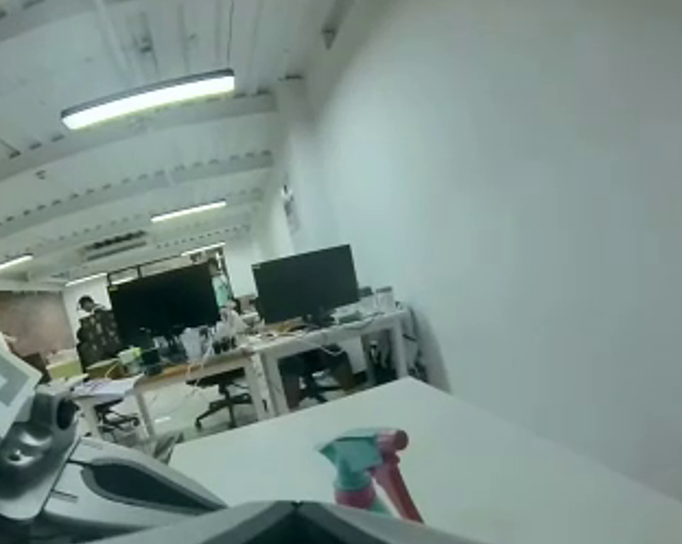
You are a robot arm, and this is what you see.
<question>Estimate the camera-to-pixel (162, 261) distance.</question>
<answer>4.43 m</answer>
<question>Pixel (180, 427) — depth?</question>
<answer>2.42 m</answer>
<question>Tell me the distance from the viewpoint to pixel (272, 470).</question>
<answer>0.48 m</answer>
